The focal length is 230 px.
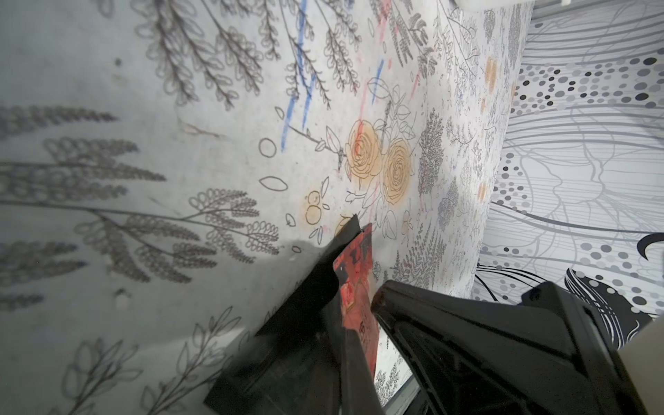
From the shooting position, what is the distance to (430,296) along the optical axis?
0.369ft

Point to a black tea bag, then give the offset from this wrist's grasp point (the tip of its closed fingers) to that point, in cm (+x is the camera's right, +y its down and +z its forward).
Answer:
[323, 284], offset (-0.6, -1.8, 1.4)

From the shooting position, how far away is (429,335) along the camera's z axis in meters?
0.11

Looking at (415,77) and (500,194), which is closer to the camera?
(415,77)

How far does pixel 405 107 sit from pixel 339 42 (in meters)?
0.07

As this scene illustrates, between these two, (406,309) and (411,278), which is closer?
(406,309)

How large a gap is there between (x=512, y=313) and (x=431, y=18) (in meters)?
0.17

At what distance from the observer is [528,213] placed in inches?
21.85

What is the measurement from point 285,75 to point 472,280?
0.59 metres

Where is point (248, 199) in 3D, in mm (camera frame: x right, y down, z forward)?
(-27, -3, 74)

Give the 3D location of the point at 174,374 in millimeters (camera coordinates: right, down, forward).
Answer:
(-45, 43, 65)

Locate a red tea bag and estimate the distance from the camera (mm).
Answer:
(355,284), 121 mm

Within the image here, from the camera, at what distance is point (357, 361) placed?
0.07m

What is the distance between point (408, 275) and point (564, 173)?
1.875 ft

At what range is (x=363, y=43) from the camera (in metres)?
0.10

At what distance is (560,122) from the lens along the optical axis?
21.14 inches

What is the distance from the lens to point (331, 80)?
92mm

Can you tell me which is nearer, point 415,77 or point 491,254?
point 415,77

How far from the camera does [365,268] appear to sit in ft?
0.44
